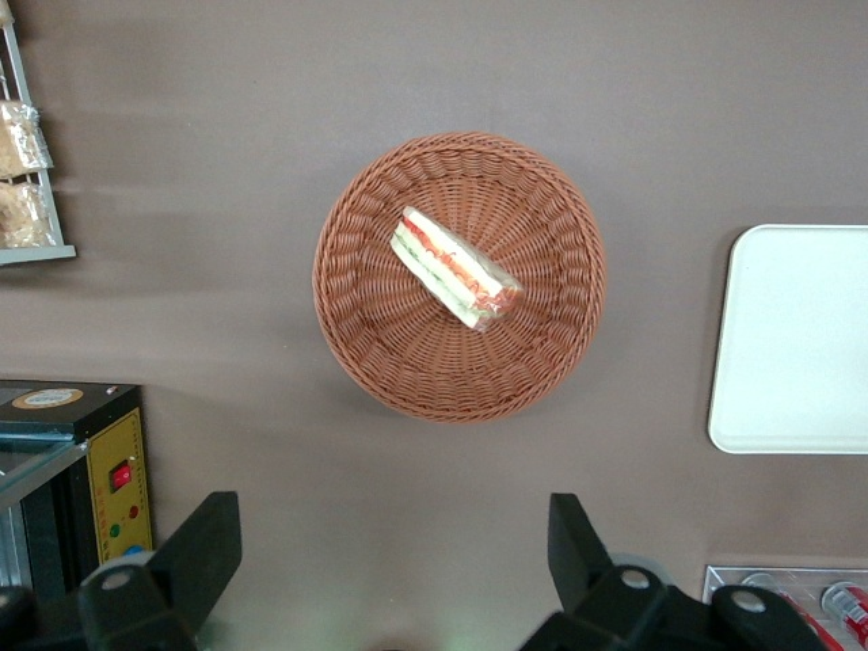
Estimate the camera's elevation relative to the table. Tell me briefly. The camera is 580 millimeters above the table.
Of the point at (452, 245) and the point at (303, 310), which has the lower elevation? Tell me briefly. Of the point at (452, 245) and the point at (303, 310), the point at (303, 310) is lower.
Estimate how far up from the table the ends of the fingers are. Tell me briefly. The tool tip's height over the table is 433 millimeters.
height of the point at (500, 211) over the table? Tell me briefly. Relative to the table, the height of the point at (500, 211) is 15 millimeters.
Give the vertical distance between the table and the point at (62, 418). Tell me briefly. Relative to the table, the height of the point at (62, 418) is 111 millimeters.
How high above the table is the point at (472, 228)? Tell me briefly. The point at (472, 228) is 24 millimeters above the table.
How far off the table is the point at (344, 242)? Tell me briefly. The point at (344, 242) is 37 millimeters above the table.
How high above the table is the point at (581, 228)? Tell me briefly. The point at (581, 228) is 59 millimeters above the table.
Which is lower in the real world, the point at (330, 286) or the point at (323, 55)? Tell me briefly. Of the point at (330, 286) and the point at (323, 55), the point at (323, 55) is lower.
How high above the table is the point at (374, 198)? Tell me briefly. Relative to the table, the height of the point at (374, 198) is 32 millimeters.
